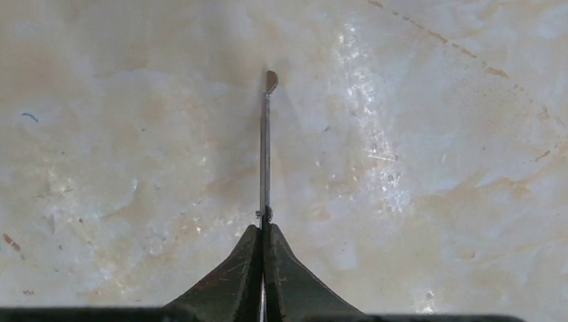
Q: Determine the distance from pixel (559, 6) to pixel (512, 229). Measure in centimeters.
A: around 9.8 cm
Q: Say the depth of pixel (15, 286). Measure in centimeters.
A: around 18.8 cm
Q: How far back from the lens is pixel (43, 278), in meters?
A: around 0.187 m
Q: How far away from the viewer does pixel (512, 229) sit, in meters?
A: around 0.191 m
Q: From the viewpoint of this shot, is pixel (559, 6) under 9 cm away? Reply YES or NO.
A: NO
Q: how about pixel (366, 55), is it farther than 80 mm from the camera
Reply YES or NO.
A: YES
